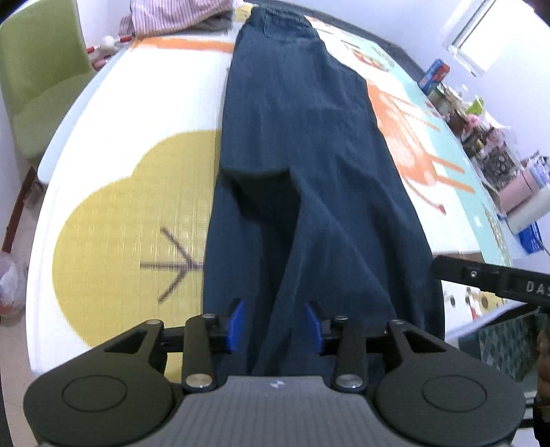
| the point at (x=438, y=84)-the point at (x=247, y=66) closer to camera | the point at (x=247, y=66) |
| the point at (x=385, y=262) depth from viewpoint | 27 centimeters |
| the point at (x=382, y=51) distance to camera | 84 centimeters |
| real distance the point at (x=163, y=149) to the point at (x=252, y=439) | 29 centimeters |
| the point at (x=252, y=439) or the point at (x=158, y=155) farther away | the point at (x=158, y=155) |
